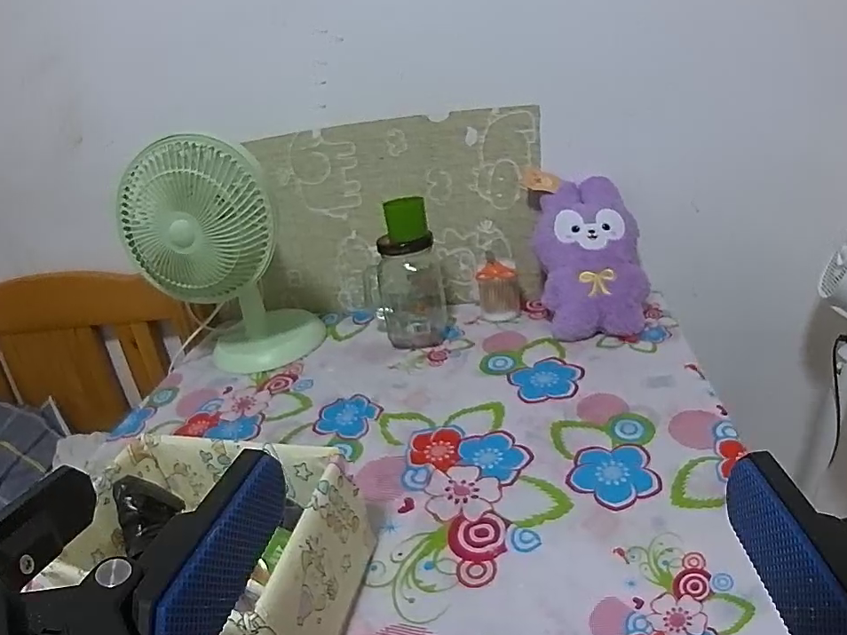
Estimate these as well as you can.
Coming at the purple plush bunny from the same side as the green desk fan: is that the left or right in the camera image?
left
If a bug swapped left and right in a detector, which object would it wrongly call the right one, the purple plush bunny or the green desk fan?
the green desk fan
